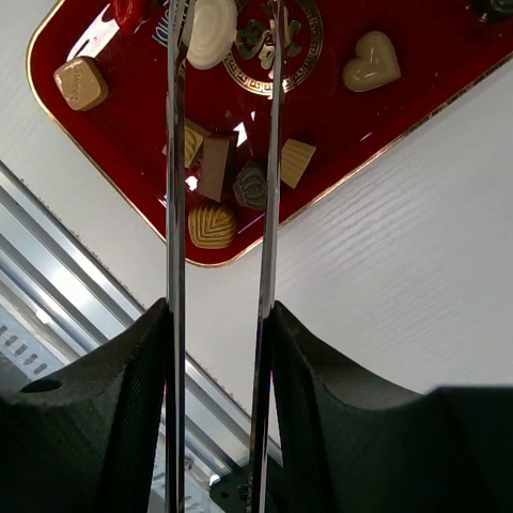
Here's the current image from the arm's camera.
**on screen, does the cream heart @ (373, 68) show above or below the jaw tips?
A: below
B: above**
B: above

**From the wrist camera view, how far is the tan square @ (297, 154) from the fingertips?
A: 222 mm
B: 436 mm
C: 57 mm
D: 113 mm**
D: 113 mm

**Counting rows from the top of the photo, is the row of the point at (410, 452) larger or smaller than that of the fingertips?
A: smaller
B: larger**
B: larger

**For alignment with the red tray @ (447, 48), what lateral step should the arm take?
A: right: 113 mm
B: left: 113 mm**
A: right: 113 mm

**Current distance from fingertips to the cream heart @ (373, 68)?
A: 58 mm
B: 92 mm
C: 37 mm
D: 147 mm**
D: 147 mm

